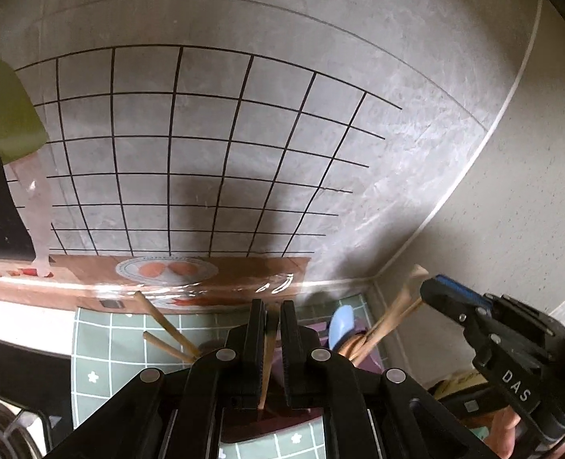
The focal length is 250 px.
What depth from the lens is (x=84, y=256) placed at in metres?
0.193

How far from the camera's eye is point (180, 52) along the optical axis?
101mm

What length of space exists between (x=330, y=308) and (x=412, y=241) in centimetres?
16.4

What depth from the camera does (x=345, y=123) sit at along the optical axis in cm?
16.4

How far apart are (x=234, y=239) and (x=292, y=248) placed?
66 millimetres

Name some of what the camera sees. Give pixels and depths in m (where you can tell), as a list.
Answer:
- dark maroon holder (264, 425): 0.162 m
- green checked mat (109, 355): 0.221 m
- thin wooden chopstick (265, 365)
- blue spoon (341, 325): 0.232 m

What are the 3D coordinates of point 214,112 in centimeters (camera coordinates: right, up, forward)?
(-4.1, 7.4, 13.7)

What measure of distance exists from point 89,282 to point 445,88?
0.418 m

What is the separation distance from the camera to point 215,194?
0.187 meters

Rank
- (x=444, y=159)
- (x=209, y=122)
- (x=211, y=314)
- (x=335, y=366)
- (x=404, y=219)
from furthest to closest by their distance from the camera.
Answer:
(x=211, y=314) → (x=404, y=219) → (x=444, y=159) → (x=209, y=122) → (x=335, y=366)

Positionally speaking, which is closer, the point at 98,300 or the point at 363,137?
the point at 363,137

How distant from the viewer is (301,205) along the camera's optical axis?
0.219 meters

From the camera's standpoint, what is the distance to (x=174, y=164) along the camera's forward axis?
0.156 metres

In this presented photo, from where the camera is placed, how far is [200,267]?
253 mm

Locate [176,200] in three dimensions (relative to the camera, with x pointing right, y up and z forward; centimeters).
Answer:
(-8.3, 2.3, 18.0)

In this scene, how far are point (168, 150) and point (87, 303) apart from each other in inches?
9.52

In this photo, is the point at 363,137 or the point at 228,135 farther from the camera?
the point at 363,137

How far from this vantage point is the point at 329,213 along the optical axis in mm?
238
